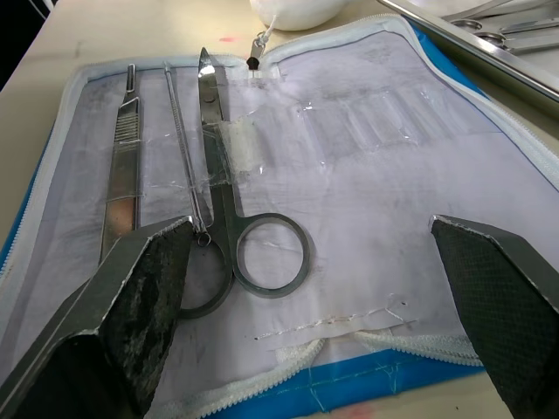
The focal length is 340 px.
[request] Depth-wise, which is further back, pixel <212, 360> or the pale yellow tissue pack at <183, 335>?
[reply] No pale yellow tissue pack visible.
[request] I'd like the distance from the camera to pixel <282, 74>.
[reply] 16.4 cm.
